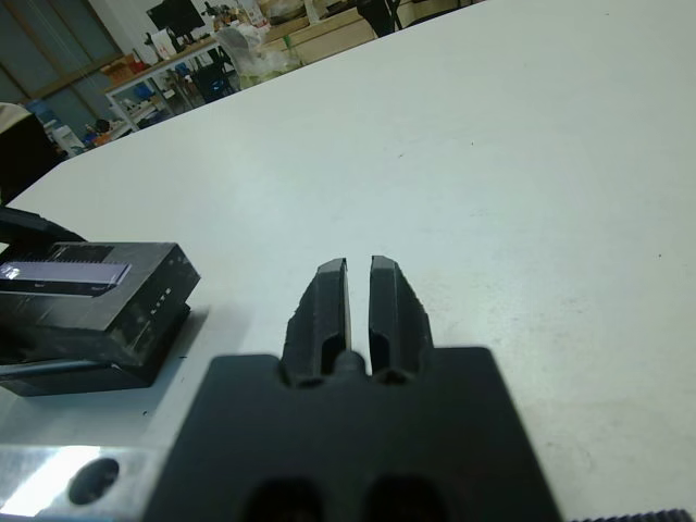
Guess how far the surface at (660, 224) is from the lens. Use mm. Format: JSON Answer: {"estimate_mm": 124}
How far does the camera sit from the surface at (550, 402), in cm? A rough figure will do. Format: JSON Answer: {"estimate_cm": 10}
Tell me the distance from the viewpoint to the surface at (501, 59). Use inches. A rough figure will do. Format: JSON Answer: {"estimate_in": 11}
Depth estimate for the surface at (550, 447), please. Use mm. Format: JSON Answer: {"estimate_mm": 90}
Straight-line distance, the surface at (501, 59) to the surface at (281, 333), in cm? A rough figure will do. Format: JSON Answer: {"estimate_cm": 31}
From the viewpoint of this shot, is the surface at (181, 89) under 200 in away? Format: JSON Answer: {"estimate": true}
